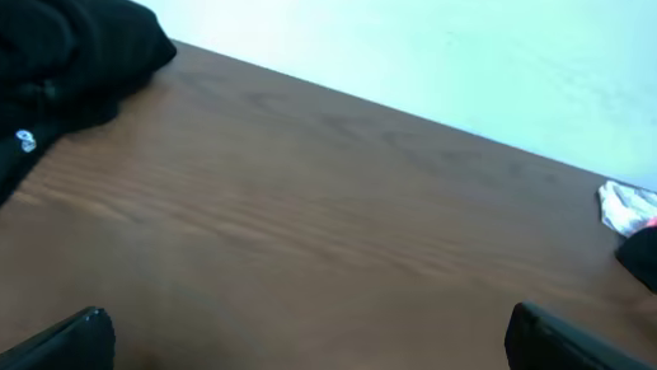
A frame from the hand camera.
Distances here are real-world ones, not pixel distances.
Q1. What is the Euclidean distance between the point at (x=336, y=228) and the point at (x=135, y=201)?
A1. 18.7 centimeters.

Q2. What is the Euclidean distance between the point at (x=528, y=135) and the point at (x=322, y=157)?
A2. 47.8 centimeters.

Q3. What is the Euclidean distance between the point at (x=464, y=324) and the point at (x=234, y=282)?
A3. 21.5 centimeters.

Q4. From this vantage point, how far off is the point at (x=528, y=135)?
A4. 78.5 centimeters.

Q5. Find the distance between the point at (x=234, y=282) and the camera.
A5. 31.6 centimeters.

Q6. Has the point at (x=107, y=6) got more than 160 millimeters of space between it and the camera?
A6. Yes.

